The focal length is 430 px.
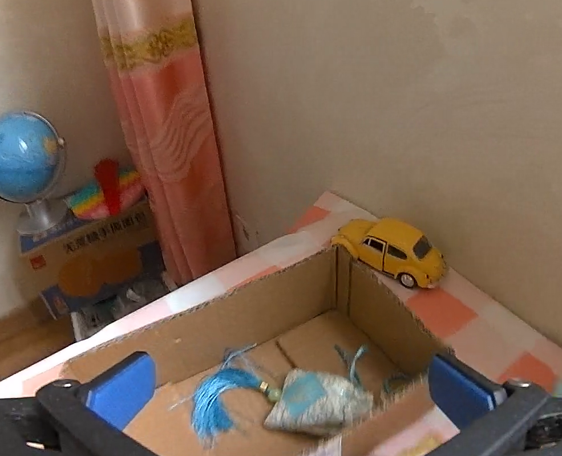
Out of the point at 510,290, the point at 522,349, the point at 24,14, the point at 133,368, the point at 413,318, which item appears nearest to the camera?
the point at 133,368

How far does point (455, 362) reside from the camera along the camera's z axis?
0.389 ft

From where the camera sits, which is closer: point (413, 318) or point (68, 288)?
point (413, 318)

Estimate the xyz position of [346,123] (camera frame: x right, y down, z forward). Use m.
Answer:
(0.072, -0.118, 0.464)

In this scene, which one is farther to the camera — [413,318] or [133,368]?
[413,318]

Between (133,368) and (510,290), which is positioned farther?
(510,290)

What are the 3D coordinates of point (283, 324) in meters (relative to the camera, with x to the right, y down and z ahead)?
(0.002, 0.078, 0.339)

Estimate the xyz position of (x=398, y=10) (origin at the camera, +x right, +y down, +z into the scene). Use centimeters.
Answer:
(10.2, -19.4, 33.1)

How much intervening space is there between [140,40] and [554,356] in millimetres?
696

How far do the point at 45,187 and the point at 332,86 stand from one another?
72.9 centimetres

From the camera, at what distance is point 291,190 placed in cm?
63.6

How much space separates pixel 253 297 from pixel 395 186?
0.208 metres

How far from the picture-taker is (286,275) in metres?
0.319

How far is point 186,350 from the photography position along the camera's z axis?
0.302 m

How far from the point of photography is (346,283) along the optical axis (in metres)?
0.333

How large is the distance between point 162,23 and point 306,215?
416mm

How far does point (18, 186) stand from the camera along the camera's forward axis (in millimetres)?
800

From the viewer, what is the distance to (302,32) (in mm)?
462

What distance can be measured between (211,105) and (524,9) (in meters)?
0.634

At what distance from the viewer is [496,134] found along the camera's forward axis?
0.982 feet

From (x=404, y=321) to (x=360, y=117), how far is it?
24.4 cm

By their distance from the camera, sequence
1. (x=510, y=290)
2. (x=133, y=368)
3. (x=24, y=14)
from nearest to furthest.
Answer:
1. (x=133, y=368)
2. (x=510, y=290)
3. (x=24, y=14)

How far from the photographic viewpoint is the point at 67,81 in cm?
93.3
